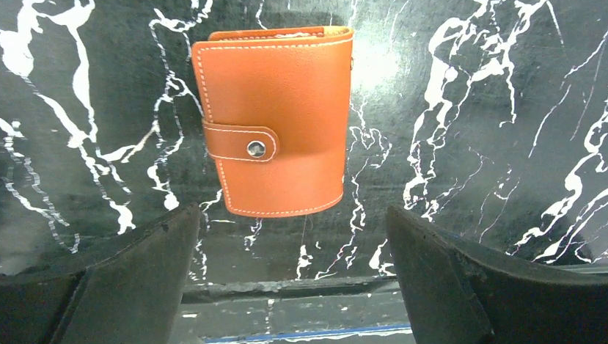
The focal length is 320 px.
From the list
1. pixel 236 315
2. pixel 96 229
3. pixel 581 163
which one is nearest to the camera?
pixel 96 229

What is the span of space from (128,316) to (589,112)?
28.8 centimetres

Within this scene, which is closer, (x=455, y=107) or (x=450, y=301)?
(x=450, y=301)

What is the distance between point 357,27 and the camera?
164 millimetres

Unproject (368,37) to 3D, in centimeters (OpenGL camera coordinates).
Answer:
(3.4, 7.1, -16.8)

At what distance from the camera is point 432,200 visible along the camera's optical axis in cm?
24.5

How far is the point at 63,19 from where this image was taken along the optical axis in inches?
5.58

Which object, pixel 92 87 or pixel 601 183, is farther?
pixel 601 183

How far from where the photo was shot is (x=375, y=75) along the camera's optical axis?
0.180 metres

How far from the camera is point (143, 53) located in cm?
15.5

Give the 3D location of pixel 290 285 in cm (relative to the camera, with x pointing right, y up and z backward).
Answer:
(-1.3, -10.3, -28.5)

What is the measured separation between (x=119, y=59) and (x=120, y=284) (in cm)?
12.0

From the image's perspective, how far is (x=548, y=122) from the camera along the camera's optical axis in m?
0.218

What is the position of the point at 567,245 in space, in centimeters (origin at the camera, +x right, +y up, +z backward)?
(25.4, -7.1, -30.8)

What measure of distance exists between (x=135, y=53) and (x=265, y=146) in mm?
79

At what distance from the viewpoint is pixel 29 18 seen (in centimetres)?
13.9

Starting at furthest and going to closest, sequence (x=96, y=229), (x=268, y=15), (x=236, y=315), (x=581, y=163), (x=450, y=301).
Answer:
(x=236, y=315)
(x=581, y=163)
(x=96, y=229)
(x=268, y=15)
(x=450, y=301)

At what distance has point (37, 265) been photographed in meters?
0.225

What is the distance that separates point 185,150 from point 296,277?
15.1cm

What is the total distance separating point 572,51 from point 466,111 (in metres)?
0.066

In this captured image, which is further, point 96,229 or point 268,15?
point 96,229

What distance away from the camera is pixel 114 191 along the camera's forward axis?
0.652ft

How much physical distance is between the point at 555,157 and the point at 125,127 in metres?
0.295
